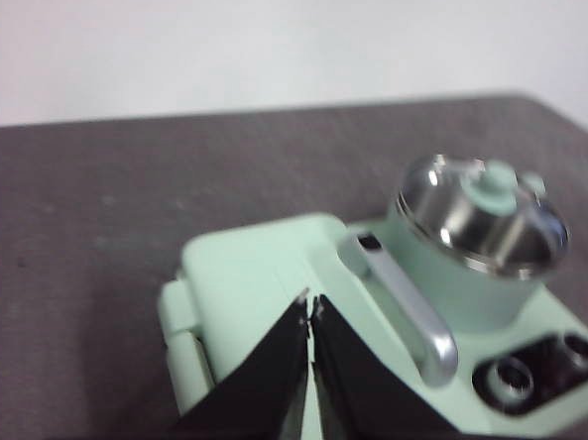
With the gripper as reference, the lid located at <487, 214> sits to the right.
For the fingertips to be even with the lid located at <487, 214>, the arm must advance 26.5 cm.
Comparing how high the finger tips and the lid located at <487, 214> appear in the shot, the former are lower.
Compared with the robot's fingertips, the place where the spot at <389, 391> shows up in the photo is lower.
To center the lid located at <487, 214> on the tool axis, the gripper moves 15.9 cm right and 8.1 cm down.
